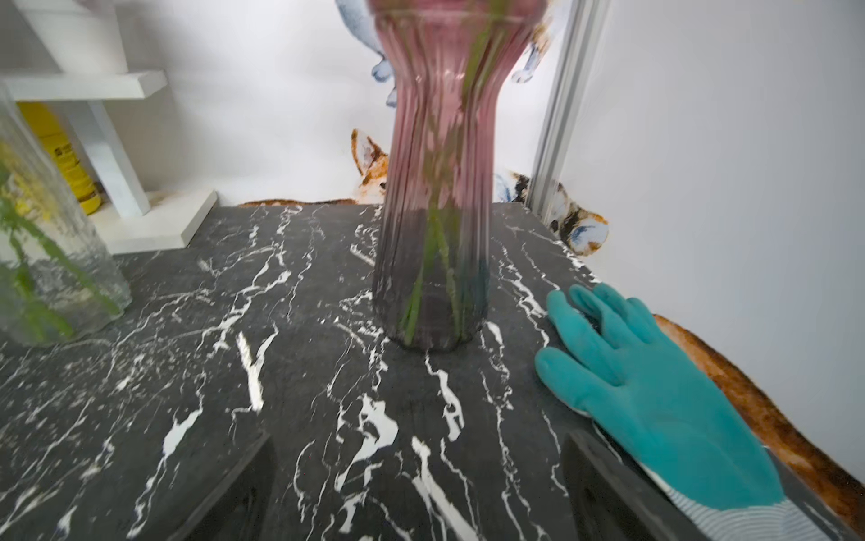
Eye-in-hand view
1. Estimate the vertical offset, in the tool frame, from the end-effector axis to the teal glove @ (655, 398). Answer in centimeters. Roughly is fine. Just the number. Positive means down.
8
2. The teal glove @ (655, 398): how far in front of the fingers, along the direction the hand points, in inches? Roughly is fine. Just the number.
4
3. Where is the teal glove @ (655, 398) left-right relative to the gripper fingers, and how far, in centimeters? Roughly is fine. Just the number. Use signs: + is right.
16
